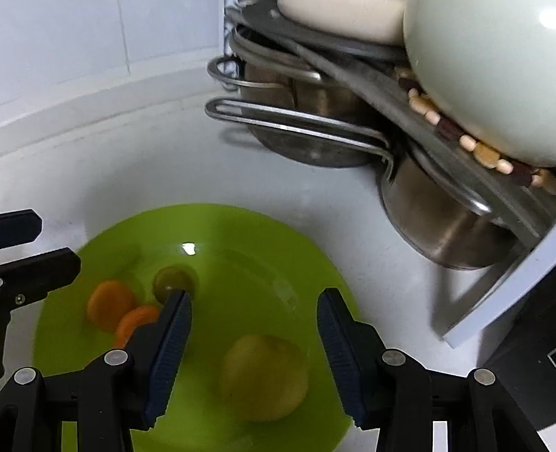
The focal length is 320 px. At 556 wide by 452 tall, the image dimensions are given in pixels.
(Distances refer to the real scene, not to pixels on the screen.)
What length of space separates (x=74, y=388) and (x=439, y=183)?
236mm

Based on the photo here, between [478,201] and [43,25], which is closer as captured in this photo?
[478,201]

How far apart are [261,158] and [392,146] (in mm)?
137

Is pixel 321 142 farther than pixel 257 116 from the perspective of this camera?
Yes

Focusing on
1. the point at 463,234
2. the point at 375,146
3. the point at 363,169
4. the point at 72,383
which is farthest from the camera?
the point at 363,169

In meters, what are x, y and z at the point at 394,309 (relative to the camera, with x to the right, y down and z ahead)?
(0.091, 0.065, 0.234)

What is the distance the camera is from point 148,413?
0.215ft

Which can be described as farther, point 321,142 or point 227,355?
point 321,142

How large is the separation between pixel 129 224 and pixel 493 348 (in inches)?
12.46

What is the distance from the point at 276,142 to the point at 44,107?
29.1 centimetres

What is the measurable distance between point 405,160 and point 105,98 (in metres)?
0.351

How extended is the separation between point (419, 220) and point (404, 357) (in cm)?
19.6

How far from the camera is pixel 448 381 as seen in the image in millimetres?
73

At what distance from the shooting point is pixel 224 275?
0.234 meters

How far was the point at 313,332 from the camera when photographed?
8.09 inches

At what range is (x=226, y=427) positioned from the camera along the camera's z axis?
0.165 metres

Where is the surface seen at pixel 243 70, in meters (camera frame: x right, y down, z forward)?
(-0.034, -0.159, 0.302)

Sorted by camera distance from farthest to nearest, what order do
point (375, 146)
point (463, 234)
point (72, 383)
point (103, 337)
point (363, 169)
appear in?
1. point (363, 169)
2. point (375, 146)
3. point (463, 234)
4. point (103, 337)
5. point (72, 383)

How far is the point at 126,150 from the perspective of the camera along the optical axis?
12.74 inches

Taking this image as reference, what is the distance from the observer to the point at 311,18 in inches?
9.16

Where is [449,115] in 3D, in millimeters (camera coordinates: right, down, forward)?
(101, -62, 161)

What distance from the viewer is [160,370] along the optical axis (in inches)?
3.06

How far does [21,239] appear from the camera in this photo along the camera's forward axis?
13.1cm
